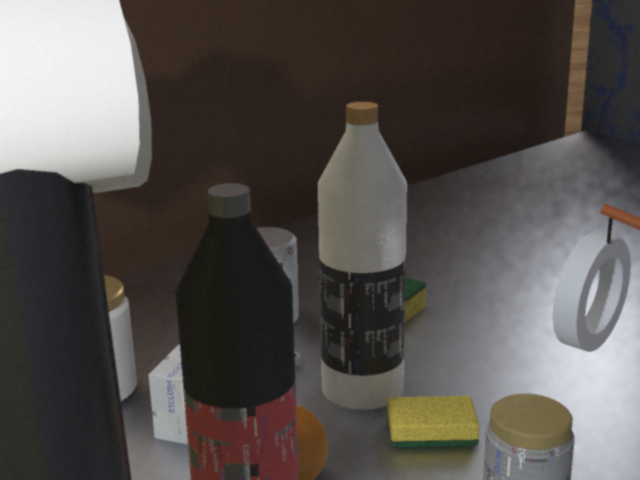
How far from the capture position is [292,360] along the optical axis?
0.730m

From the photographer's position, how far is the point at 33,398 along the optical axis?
43.8 cm

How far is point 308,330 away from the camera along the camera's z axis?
1.159 metres

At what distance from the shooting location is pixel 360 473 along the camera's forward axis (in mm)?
889

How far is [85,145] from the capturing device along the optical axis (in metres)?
0.416

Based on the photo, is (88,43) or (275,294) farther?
(275,294)

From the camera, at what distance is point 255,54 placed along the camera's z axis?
1452 millimetres

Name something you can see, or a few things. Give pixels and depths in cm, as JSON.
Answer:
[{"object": "bottle", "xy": [237, 350], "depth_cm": 69.0}, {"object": "sponge", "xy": [432, 421], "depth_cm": 92.4}]

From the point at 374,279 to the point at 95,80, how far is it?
562 mm

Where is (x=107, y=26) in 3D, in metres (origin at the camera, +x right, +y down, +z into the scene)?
(-0.091, -0.091, 0.409)

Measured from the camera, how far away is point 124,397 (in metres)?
1.009

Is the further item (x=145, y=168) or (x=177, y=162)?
(x=177, y=162)

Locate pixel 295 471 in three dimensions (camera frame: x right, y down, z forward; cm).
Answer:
(-2.0, 18.6, 76.6)

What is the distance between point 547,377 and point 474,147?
87.1cm

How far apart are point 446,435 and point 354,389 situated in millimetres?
112

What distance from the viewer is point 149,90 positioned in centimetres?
135.0

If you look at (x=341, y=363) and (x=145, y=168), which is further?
(x=341, y=363)

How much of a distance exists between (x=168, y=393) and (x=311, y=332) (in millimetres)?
272
